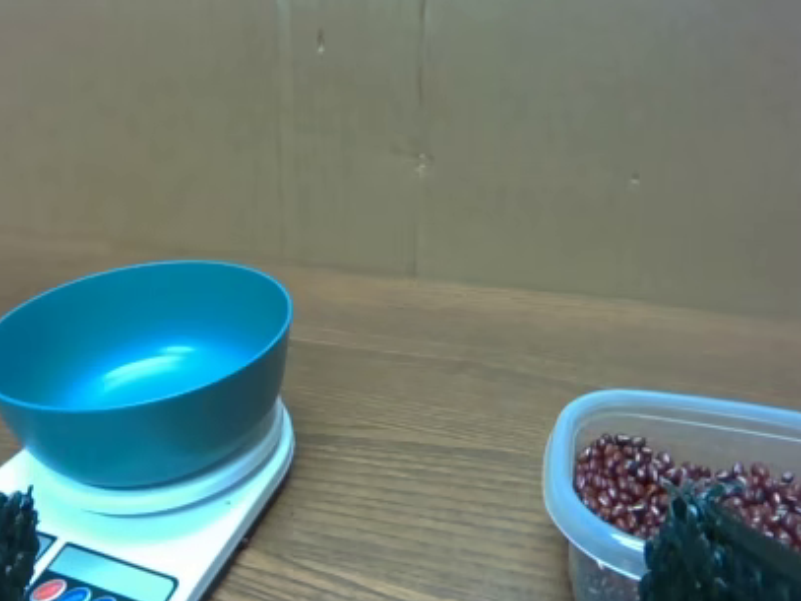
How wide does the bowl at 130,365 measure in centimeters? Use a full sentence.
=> Edge to edge, the bowl at 130,365 spans 13.7cm.
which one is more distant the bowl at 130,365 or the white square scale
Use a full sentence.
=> Out of the bowl at 130,365 and the white square scale, the one further from the camera is the bowl.
